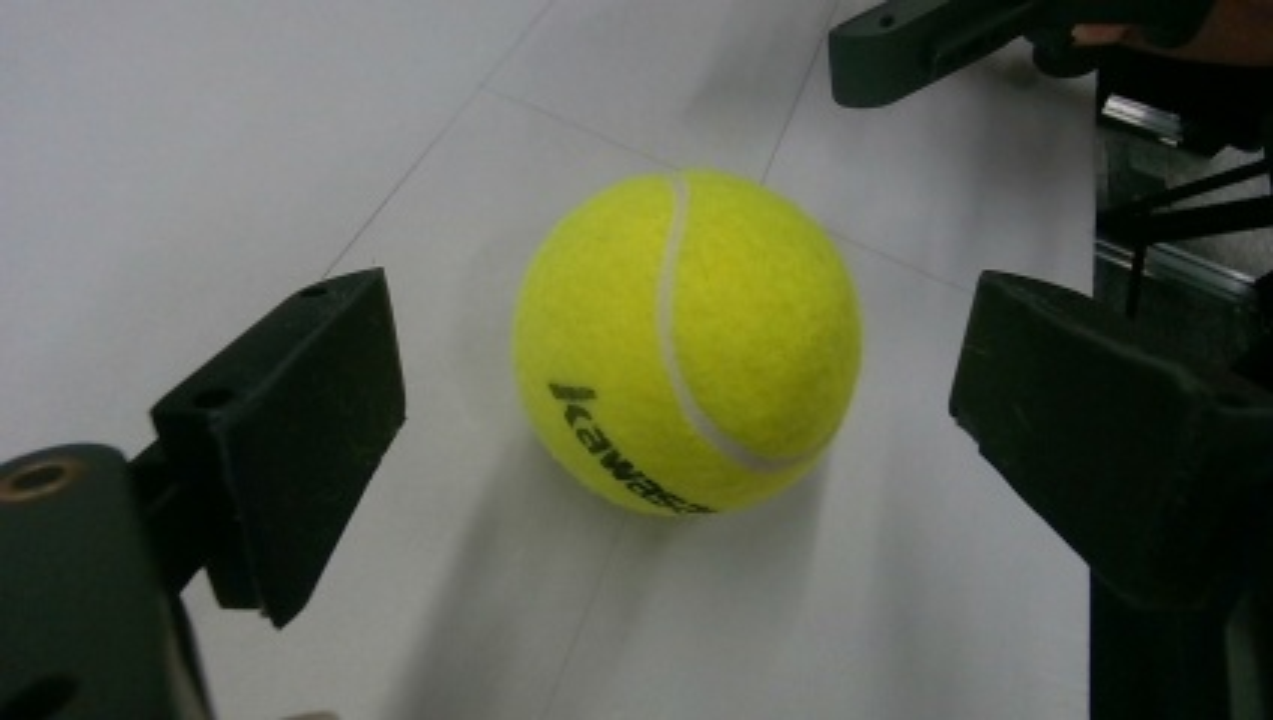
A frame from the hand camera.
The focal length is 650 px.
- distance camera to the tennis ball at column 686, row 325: 3.9 in
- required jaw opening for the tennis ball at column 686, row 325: 2.4 in
